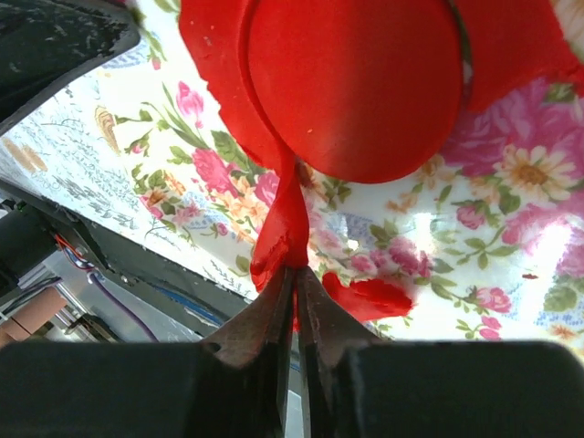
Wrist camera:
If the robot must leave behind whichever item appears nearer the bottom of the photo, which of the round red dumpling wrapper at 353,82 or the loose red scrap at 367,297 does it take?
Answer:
the round red dumpling wrapper
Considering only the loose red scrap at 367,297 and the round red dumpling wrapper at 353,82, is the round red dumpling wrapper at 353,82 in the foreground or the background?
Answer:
the foreground
